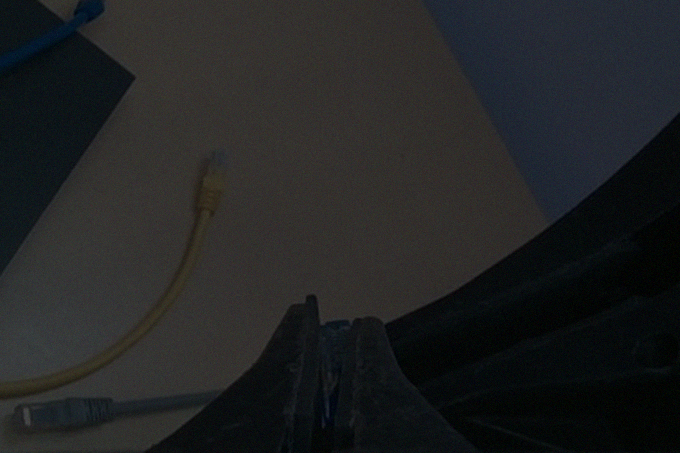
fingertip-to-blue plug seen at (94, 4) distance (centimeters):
34.4
